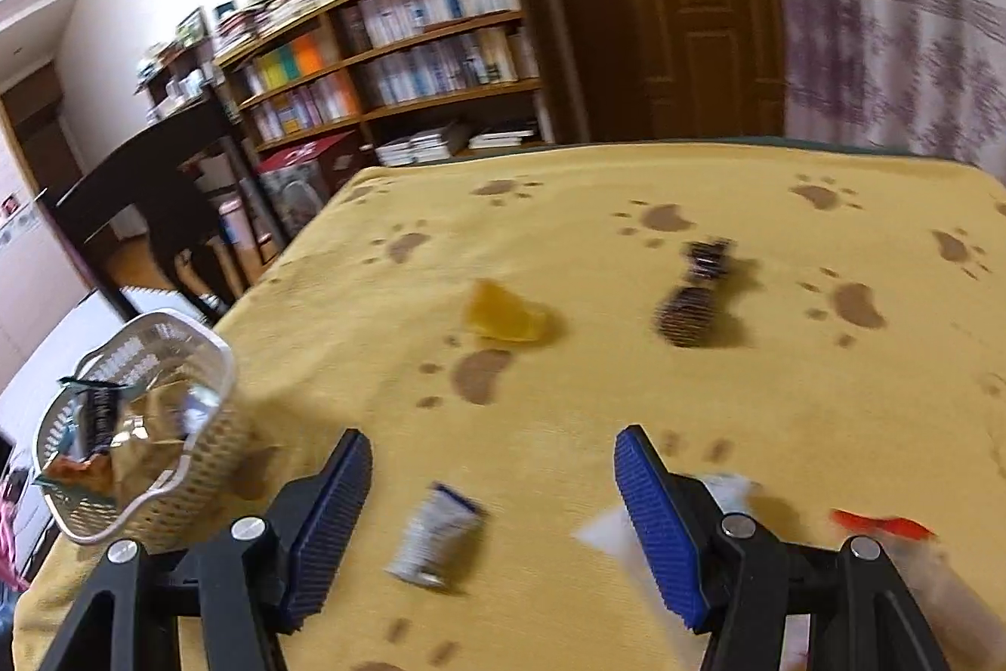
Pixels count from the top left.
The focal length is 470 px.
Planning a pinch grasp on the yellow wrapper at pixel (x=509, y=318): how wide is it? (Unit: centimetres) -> about 3.0 cm
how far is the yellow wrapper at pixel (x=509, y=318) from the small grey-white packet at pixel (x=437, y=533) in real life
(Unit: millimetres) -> about 135 mm
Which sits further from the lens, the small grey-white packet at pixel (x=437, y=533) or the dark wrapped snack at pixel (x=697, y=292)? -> the dark wrapped snack
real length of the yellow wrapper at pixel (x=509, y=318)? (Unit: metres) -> about 0.050 m
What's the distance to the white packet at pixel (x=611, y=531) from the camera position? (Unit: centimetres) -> about 15.5 cm
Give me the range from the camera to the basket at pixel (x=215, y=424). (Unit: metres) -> about 0.217 m
